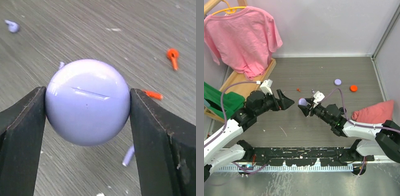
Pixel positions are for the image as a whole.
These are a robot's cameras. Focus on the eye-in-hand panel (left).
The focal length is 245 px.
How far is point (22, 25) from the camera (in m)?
0.410
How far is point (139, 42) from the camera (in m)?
0.374
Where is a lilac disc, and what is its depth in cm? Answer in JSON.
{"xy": [87, 101], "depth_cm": 13.0}
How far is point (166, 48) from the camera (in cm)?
36.5
